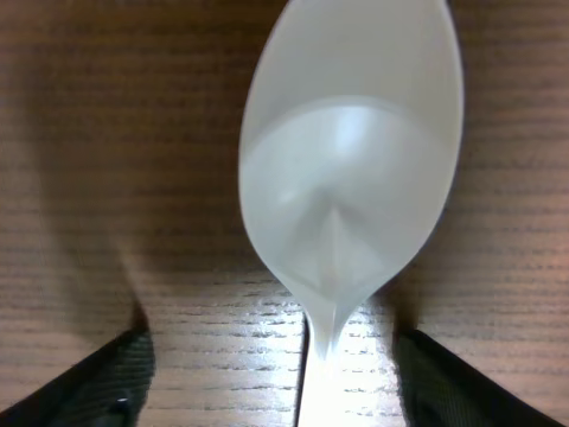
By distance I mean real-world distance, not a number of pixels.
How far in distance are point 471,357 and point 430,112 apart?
67mm

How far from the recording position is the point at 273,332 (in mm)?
93

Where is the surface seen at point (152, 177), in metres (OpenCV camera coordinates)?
(-0.027, -0.007, 0.077)

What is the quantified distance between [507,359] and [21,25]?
129 millimetres

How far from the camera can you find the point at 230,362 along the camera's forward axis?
0.315ft

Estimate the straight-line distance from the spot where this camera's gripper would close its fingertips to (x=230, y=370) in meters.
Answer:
0.011

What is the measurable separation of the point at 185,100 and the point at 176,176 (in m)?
0.015

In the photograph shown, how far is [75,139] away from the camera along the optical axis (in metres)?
0.073

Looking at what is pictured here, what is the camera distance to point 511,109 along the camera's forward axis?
0.246 feet

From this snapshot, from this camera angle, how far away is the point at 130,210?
0.260 ft

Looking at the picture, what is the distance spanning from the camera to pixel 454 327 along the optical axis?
0.311ft

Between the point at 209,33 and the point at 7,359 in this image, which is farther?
the point at 7,359

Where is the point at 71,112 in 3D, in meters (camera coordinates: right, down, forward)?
(-0.040, -0.019, 0.071)

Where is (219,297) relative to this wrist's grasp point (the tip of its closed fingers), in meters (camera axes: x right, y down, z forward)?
(-0.010, -0.015, -0.007)

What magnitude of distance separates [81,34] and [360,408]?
108 mm

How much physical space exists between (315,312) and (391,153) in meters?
0.038

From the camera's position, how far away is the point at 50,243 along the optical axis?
81mm

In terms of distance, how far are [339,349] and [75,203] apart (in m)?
0.069

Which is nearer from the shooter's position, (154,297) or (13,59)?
(13,59)

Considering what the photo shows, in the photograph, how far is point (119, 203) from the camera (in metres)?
0.078

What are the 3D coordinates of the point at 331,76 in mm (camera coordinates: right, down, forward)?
(7, -22, 62)

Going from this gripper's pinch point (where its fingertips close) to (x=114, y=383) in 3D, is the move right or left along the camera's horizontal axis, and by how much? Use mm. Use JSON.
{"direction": "left", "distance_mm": 29}

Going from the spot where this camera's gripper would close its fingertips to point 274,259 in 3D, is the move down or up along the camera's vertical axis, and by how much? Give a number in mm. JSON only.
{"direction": "up", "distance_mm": 25}

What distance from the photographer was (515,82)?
7.3cm
